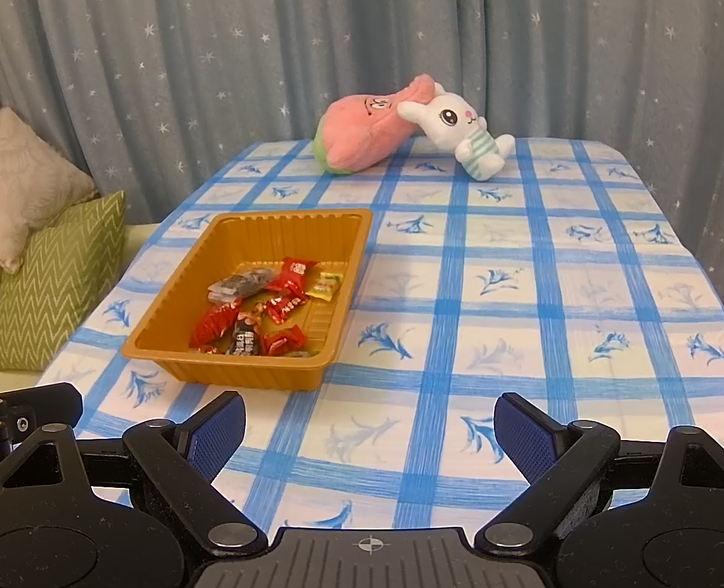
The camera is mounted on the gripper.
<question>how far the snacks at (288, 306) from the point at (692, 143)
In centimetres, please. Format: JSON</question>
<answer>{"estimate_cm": 95.0}</answer>
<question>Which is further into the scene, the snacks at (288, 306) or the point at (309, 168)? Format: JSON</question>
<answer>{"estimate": "point at (309, 168)"}</answer>
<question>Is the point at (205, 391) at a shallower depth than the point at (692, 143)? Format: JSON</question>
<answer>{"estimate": true}</answer>
